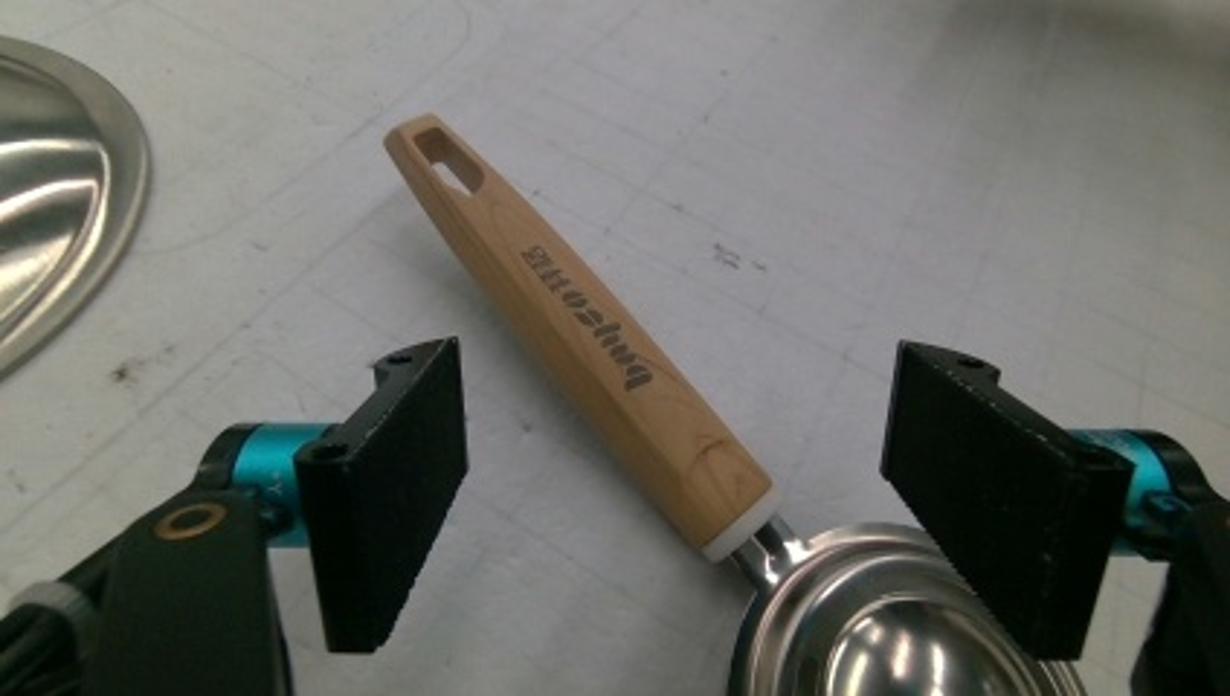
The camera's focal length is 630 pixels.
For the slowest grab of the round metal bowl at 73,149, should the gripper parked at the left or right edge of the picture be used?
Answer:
Right.
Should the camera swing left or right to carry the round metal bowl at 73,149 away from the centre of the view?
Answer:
Right.
